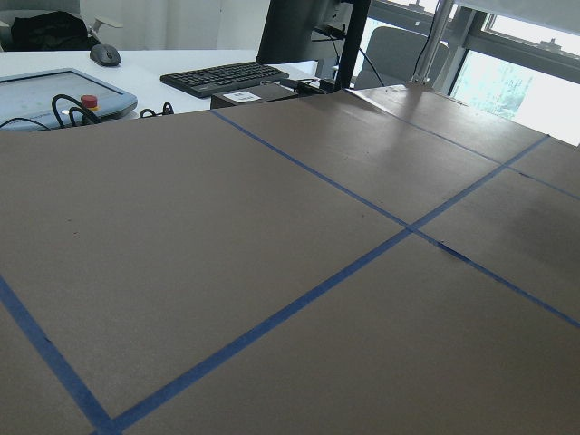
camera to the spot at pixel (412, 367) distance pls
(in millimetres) 338
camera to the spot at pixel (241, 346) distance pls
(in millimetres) 319
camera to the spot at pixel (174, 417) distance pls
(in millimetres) 262
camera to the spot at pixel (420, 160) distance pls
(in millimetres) 731
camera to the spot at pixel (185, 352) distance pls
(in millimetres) 303
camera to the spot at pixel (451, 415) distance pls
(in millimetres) 307
